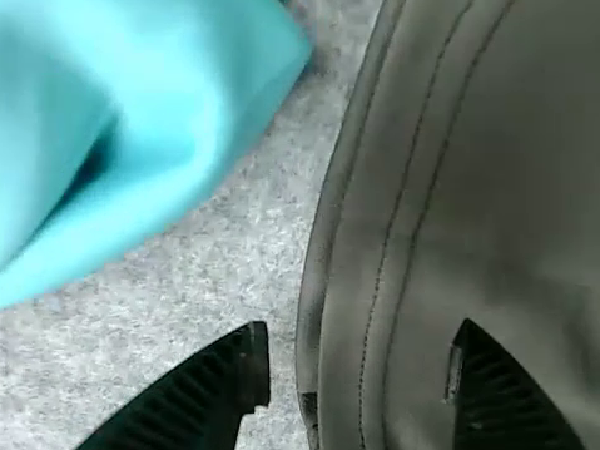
distance from camera to the spot at (73, 236): 10.3 cm
est. distance the spot at (252, 310) to the spot at (73, 236): 6.8 cm
est. distance the spot at (560, 371) to the spot at (564, 243): 3.6 cm
measured depth of the spot at (160, 346): 16.9 cm
the spot at (391, 351) z-depth: 15.4 cm
straight-line distance the spot at (391, 351) to the spot at (191, 265): 5.9 cm
